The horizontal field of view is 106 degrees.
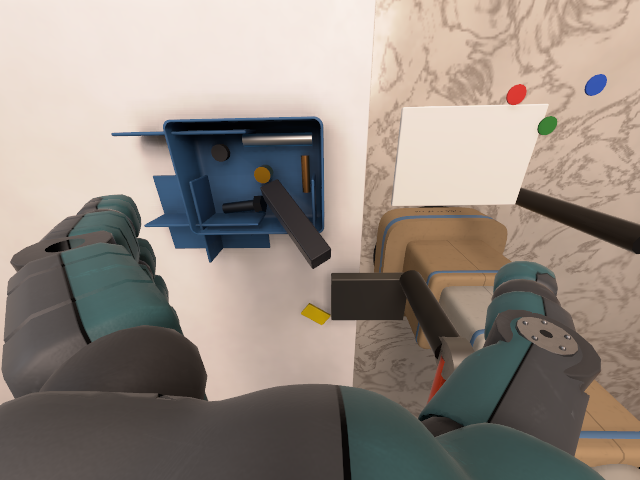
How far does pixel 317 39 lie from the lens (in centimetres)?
27.9

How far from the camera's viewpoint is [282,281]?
42.7cm

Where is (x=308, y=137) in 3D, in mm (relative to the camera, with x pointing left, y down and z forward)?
(15, -131, 306)

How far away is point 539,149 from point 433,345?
1.228m

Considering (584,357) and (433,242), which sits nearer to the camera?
(584,357)

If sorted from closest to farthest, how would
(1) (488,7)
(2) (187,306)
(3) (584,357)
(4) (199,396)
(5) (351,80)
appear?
(4) (199,396) < (3) (584,357) < (5) (351,80) < (2) (187,306) < (1) (488,7)

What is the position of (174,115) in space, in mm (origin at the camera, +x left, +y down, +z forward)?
(192, -164, 316)

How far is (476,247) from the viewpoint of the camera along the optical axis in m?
0.941

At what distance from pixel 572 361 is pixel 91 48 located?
49.6 cm

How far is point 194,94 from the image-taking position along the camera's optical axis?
12.01 inches

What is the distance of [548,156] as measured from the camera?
3.423ft

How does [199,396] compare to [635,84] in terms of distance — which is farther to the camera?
[635,84]

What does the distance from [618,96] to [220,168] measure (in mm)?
1522

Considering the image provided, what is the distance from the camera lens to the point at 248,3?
266 mm

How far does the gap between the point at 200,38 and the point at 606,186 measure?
1662 mm

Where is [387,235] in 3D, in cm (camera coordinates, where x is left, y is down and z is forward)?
(-28.8, -1.9, 102.1)

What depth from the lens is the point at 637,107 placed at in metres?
0.958

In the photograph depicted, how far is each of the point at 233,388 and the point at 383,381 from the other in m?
1.480

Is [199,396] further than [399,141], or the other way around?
[399,141]

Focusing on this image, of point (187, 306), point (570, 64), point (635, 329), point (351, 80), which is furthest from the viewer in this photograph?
point (635, 329)

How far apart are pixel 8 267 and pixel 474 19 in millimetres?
1448

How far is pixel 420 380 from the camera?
5.566ft

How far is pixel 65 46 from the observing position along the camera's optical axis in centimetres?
28.6
